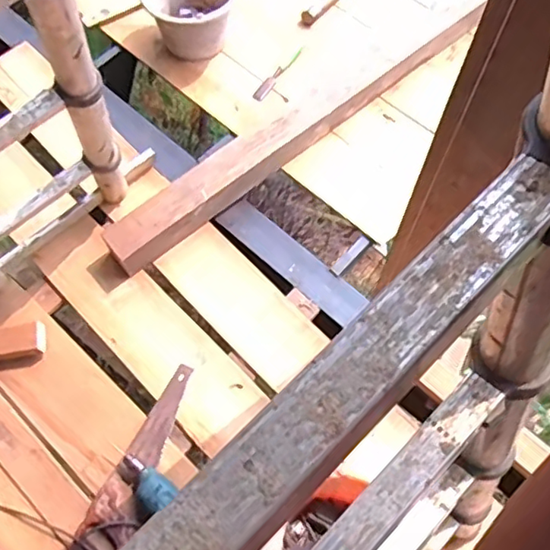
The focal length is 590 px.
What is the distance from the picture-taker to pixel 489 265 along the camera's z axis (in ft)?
0.978

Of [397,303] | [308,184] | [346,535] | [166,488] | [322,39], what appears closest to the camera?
[397,303]

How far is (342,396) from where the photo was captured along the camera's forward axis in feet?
0.897

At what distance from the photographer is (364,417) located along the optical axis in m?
0.269

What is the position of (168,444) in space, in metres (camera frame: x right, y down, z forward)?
(-0.242, 0.383, 1.336)

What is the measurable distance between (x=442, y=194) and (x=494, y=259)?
521 mm

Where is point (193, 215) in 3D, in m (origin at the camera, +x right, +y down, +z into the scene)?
(-0.208, -0.152, 1.496)

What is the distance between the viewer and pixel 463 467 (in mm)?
807

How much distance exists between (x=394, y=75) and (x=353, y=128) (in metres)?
0.212

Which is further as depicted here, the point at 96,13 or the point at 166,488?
the point at 96,13

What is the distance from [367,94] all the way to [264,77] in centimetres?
31.2

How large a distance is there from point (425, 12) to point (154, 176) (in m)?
0.979

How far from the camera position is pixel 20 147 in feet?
5.286

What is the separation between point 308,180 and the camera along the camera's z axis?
1618 mm

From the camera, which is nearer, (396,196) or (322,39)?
(396,196)

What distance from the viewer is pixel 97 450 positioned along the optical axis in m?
1.314

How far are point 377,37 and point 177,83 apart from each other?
0.640 metres

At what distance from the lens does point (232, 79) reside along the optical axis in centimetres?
174.9

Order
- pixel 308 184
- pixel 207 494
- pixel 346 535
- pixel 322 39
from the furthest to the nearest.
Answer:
pixel 322 39 > pixel 308 184 > pixel 346 535 > pixel 207 494

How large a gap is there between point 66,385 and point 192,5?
46.81 inches

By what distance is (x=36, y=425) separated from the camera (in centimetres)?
134.7

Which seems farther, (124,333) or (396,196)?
(396,196)

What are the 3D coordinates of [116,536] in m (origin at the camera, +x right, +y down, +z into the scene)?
(-0.332, 0.548, 1.233)
